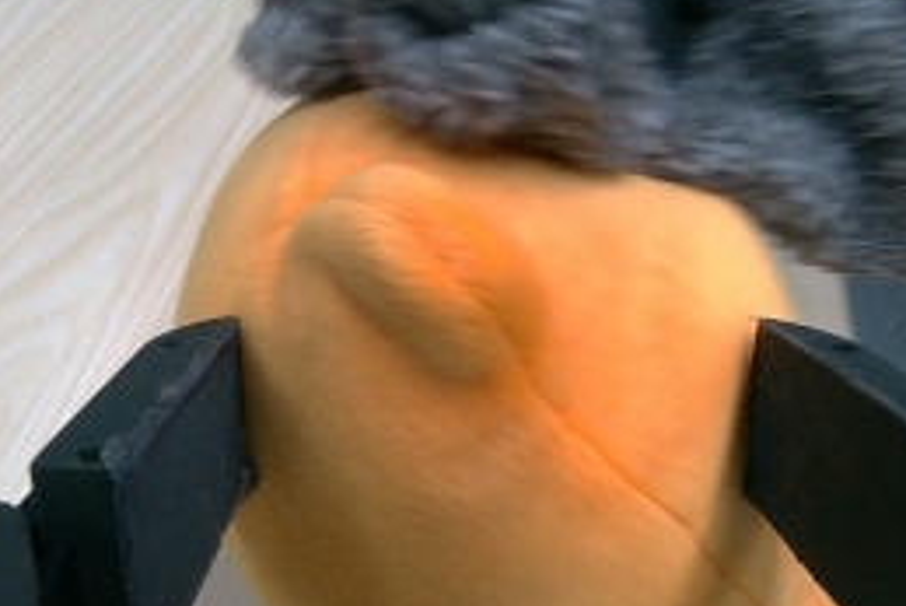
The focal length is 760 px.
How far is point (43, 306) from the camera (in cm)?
22.6
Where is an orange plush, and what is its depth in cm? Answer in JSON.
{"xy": [515, 562], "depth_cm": 8.7}
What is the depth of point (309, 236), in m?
0.088
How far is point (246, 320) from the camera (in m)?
0.096
